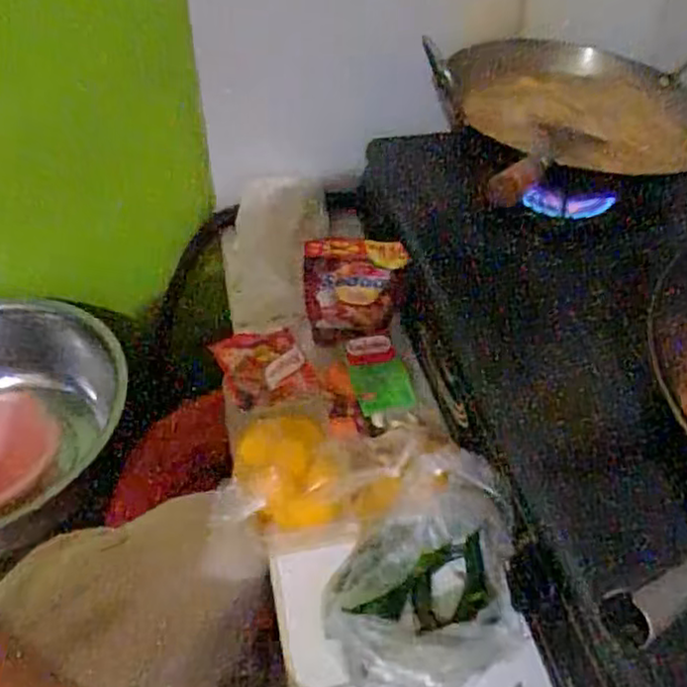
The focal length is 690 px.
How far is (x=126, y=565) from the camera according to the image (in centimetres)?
59.2

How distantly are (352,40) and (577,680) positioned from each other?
0.570 m

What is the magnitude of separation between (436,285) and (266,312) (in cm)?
25.4

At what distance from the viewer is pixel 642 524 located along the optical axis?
50.8 centimetres

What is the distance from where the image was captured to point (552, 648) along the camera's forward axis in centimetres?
50.7

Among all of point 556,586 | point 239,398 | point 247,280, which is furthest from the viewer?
point 247,280

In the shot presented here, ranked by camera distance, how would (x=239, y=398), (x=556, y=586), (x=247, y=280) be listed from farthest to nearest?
(x=247, y=280)
(x=239, y=398)
(x=556, y=586)

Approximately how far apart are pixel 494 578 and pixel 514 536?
3.4 centimetres

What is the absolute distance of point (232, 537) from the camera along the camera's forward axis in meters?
0.608

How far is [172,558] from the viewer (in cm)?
59.0

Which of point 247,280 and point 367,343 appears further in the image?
point 247,280

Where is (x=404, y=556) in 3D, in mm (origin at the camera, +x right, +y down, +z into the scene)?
(48, 166, 560)

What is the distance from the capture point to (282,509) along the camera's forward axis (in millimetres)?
597

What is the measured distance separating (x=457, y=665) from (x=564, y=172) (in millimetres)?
503

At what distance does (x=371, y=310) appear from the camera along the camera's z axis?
2.408 ft

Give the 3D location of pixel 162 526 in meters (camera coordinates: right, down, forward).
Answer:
(-0.149, 0.149, 0.588)

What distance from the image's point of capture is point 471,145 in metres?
0.810

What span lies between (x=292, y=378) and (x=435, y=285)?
0.570ft

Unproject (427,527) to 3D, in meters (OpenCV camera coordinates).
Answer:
(0.067, 0.146, 0.567)

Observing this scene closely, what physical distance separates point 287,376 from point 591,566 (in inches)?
12.79

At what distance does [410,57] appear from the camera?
27.35 inches

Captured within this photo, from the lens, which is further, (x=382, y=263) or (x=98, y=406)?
(x=98, y=406)
